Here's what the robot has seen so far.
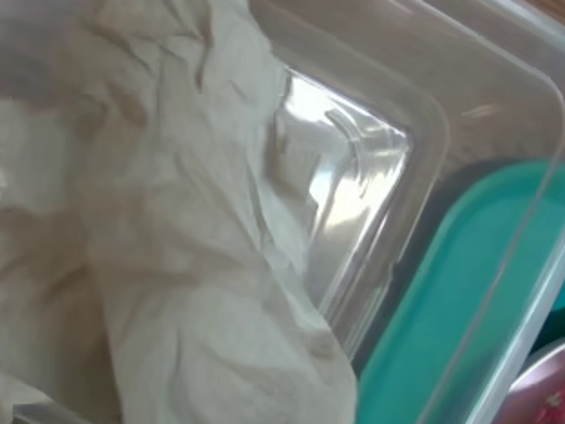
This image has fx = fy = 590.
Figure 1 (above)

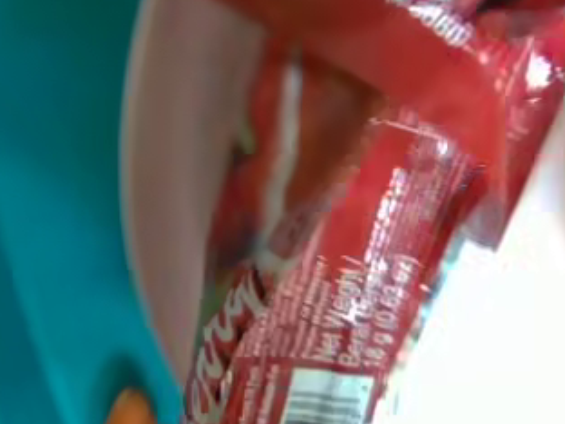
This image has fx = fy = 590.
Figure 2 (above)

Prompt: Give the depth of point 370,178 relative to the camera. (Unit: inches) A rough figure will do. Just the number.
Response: 4

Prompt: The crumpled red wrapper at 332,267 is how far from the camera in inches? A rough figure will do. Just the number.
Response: 4

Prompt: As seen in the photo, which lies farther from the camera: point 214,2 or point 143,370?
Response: point 143,370

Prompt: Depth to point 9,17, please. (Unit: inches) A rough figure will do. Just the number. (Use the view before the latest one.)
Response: 9

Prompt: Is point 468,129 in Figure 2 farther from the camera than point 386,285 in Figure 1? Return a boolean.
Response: False

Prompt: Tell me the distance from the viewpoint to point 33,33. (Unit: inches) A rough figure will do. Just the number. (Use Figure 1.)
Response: 9

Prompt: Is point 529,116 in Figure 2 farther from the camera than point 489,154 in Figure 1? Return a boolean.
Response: False

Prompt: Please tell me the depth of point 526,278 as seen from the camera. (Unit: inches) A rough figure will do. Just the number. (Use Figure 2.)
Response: 5

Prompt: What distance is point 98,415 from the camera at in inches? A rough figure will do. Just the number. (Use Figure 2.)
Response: 5

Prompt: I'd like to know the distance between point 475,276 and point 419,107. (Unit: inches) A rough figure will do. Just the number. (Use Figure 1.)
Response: 3

